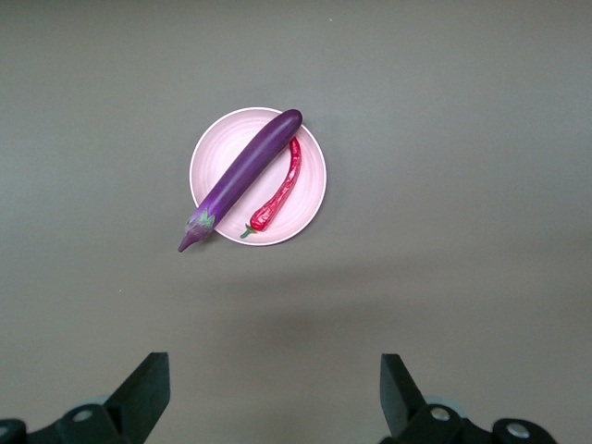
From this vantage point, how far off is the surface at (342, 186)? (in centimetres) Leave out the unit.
53.5
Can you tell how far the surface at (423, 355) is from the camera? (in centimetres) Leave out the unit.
55.6
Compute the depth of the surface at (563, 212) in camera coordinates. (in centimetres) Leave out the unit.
52.8
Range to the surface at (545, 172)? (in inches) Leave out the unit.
20.6
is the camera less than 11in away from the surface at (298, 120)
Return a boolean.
False
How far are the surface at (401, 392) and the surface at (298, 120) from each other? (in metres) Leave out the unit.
0.405
